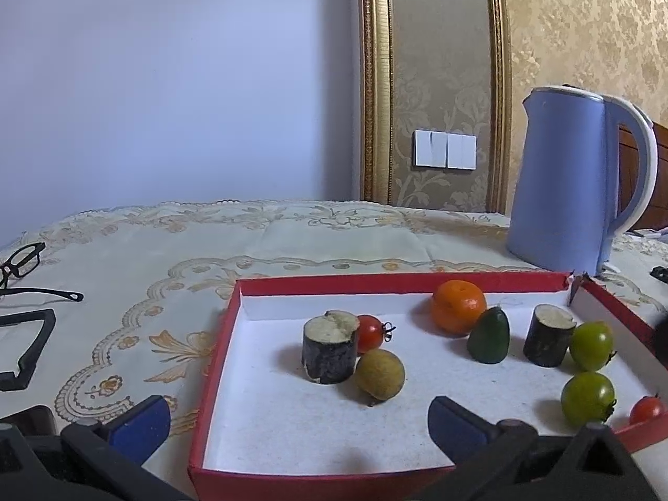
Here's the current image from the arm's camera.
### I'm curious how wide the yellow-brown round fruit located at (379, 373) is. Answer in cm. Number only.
2.8

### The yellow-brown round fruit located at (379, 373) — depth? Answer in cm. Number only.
20.9

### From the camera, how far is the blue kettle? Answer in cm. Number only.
38.3

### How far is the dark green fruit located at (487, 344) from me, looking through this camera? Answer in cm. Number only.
24.2

